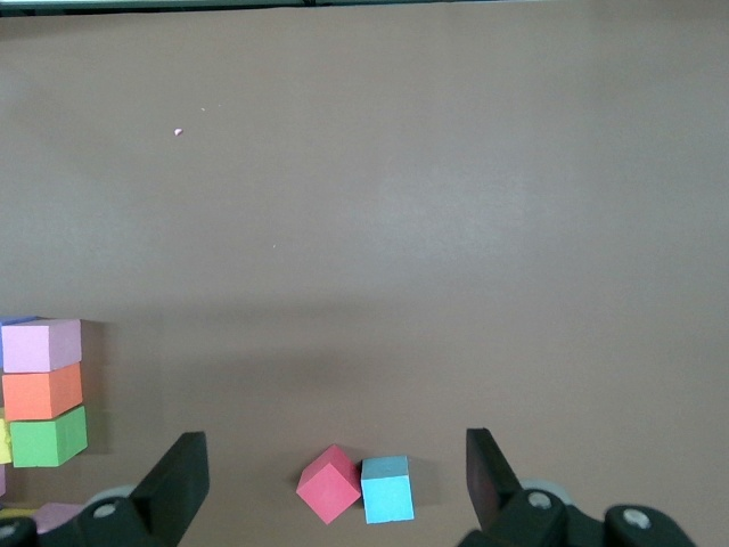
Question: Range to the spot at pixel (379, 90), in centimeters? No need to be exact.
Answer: Approximately 58 centimeters

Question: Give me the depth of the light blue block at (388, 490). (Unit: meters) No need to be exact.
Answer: Approximately 0.56 meters

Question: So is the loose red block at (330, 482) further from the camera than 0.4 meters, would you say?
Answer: Yes

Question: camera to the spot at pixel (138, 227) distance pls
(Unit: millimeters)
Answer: Approximately 603 millimeters

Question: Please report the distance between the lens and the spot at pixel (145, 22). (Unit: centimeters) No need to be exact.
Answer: Approximately 59 centimeters

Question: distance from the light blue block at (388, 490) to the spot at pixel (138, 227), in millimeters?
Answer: Approximately 485 millimeters

